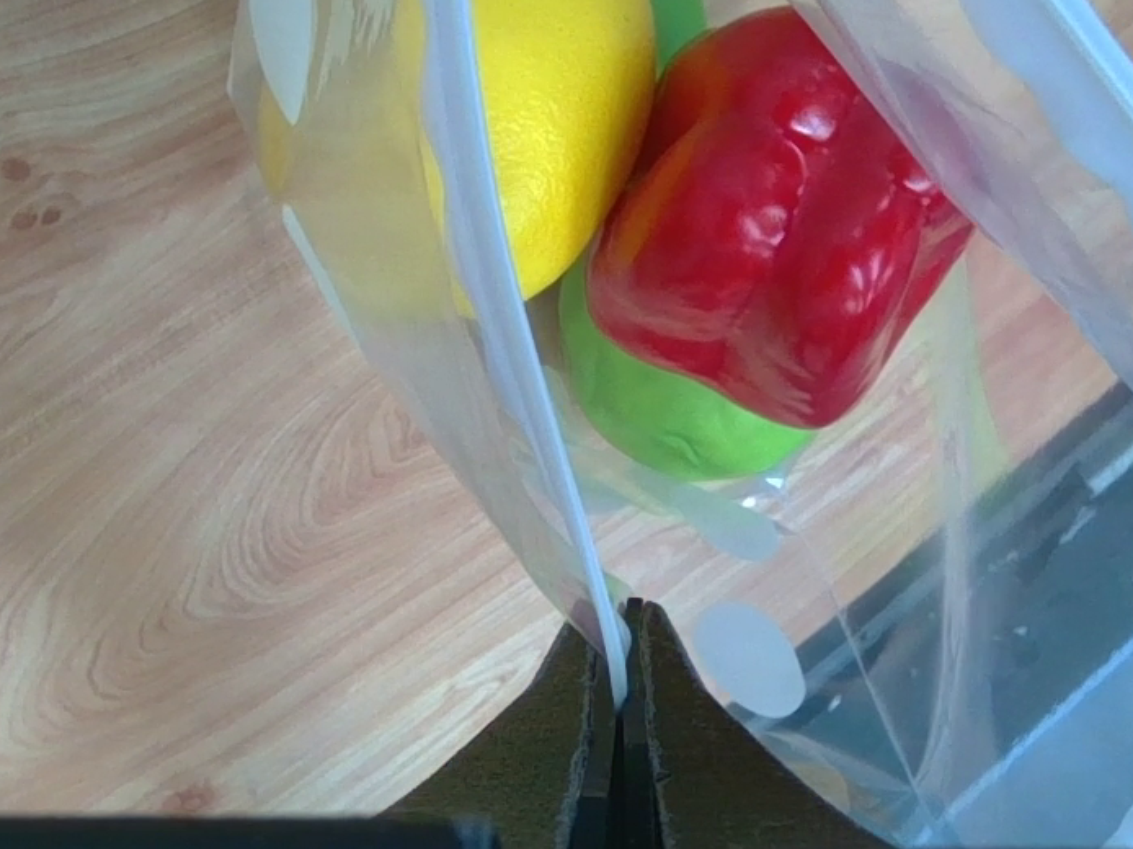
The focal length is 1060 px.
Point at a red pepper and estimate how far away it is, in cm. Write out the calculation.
Position in the image: (782, 240)
Endpoints: (672, 370), (860, 91)
Apparent span = sqrt((860 - 672)^2 + (370 - 91)^2) = 336 px
Physical span: about 6.5 cm
Distance from the camera = focal length * physical span / apparent span = 1060 * 6.5 / 336 = 20.5 cm
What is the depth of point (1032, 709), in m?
0.516
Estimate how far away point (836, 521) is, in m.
0.411
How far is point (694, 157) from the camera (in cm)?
19.9
